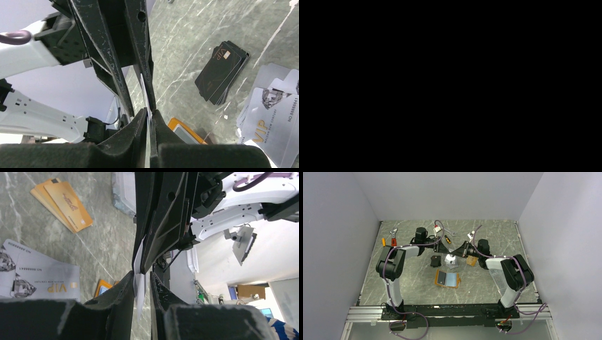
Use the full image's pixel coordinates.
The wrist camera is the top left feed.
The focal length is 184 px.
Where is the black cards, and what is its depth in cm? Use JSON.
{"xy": [223, 71], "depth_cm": 27.4}
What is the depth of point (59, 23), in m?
0.263
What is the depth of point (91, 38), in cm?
14.8
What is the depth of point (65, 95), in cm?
76.0
